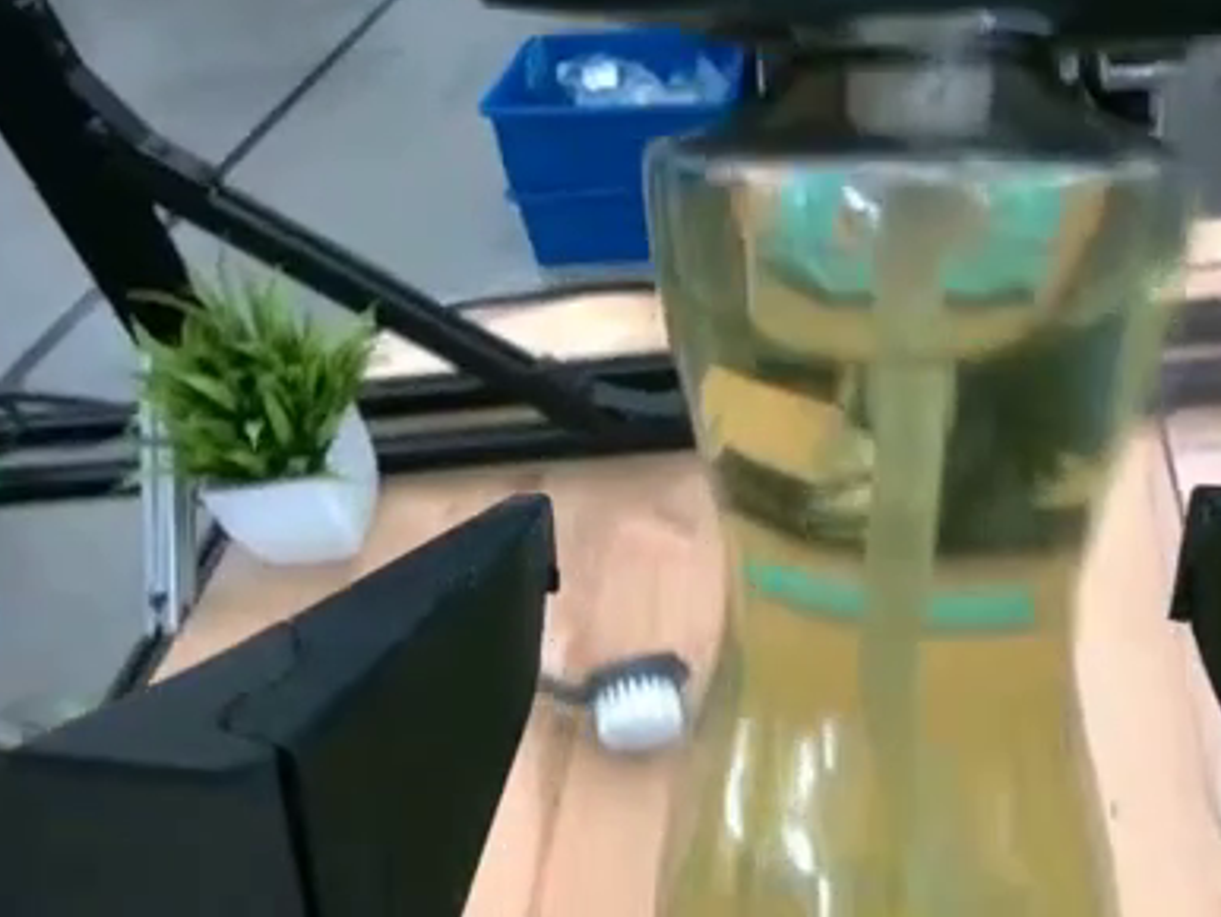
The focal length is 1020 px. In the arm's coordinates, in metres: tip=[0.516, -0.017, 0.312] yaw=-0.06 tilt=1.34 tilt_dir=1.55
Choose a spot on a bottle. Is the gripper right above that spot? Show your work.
Bottle: at (922, 219)
Where the gripper would land: (858, 525)
Gap right in the image ≈ 0.009 m
Gap up in the image ≈ 0.000 m
Image right, in the arm's axes = (cos(yaw), sin(yaw)) = (cos(-0.06), sin(-0.06)) = (0.998, -0.060)
Image up, in the arm's axes = (-sin(yaw), cos(yaw)) = (0.060, 0.998)
Move = gap right * image right + gap up * image up = 0.009 * (0.998, -0.060) + 0.000 * (0.060, 0.998) = (0.009, -0.001) m
New position = tip + move = (0.516, -0.017) + (0.009, -0.001) = (0.525, -0.018) m
Length of the move = sqrt(0.009^2 + (-0.001)^2) = 0.009 m
Lined up (within 0.02 m)? 0.009 < 0.02, so yes
